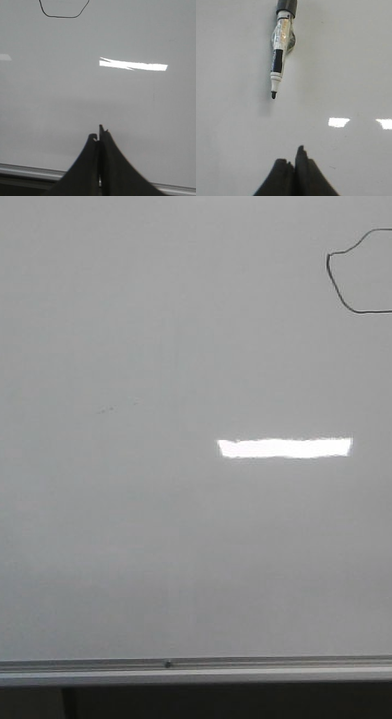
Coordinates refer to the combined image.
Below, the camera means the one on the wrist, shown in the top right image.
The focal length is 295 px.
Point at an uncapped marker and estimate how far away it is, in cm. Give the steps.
Position in the image: (281, 39)
Opposite edges: (271, 42), (295, 44)
Size in the image = sqrt((295 - 271)**2 + (44 - 42)**2) = 24 px
Real size ~ 3.1 cm
Distance = focal length * real size / size in the image = 295 * 3.1 / 24 = 38.1 cm
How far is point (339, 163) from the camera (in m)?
0.358
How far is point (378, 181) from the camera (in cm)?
35.5
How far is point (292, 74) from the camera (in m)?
0.372
